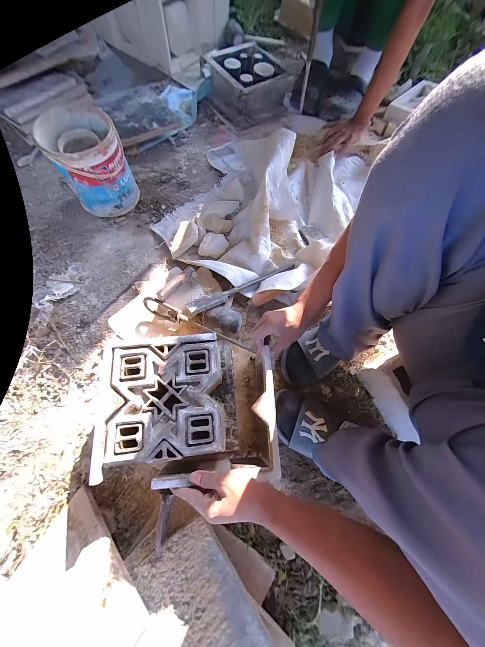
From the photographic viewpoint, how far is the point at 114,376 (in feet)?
1.31

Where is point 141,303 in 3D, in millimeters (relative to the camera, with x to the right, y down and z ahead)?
(-257, -50, 552)

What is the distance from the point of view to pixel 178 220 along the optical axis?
671 mm

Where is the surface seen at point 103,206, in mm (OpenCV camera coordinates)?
(-399, -336, 626)

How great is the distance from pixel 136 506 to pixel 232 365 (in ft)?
1.12

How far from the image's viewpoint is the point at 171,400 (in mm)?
392

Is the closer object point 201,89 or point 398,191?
point 398,191

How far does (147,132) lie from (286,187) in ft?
1.55

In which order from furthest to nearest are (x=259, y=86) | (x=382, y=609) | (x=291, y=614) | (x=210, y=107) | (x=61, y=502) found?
(x=210, y=107) → (x=259, y=86) → (x=61, y=502) → (x=291, y=614) → (x=382, y=609)

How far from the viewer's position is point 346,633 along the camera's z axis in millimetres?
368

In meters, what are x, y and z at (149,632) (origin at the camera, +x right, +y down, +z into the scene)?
(-0.141, 0.472, 0.331)

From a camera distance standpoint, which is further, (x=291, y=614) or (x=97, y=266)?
(x=97, y=266)

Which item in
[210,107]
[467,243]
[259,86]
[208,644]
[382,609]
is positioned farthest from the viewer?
[210,107]

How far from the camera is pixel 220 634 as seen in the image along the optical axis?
334 mm

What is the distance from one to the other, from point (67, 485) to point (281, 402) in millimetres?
476

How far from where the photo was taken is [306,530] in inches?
10.91

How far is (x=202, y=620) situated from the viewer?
340 mm

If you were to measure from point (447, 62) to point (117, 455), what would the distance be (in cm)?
200.0

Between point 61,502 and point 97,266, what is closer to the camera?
point 61,502

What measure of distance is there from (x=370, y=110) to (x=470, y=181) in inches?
38.92

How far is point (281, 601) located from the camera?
1.274 ft

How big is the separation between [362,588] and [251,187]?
2.849 ft

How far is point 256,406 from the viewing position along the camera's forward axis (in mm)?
407
